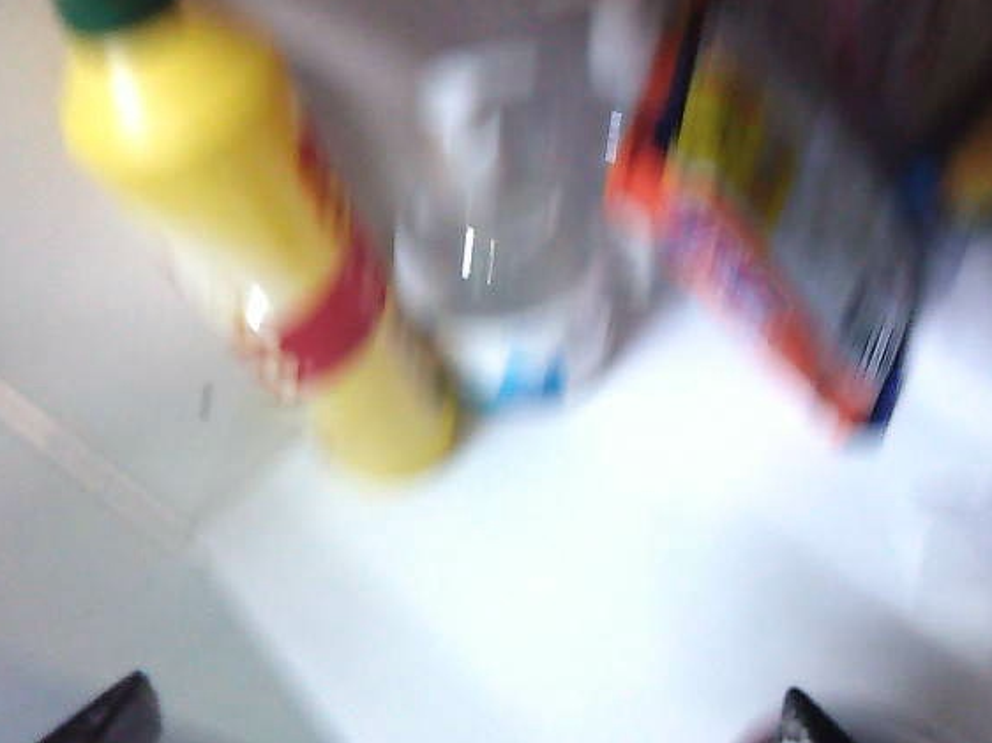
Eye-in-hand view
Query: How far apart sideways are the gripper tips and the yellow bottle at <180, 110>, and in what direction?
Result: 8.7 cm to the left.
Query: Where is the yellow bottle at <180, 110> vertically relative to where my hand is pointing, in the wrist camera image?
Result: 3.1 cm up.
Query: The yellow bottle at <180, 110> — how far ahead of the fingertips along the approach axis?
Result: 15.0 cm.
